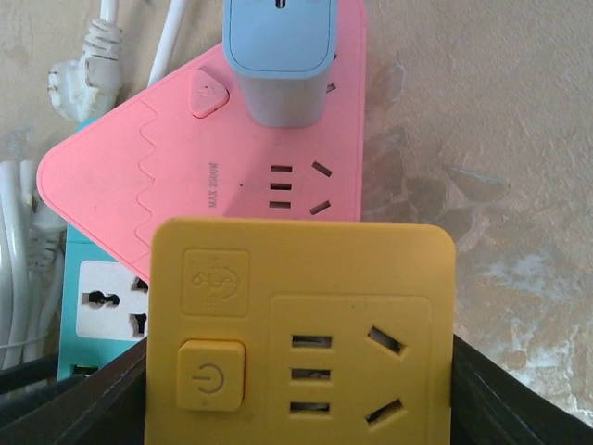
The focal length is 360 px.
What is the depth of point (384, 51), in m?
0.154
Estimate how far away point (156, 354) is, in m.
0.068
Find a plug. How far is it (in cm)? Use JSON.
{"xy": [279, 42], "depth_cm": 8.5}
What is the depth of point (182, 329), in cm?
6.8
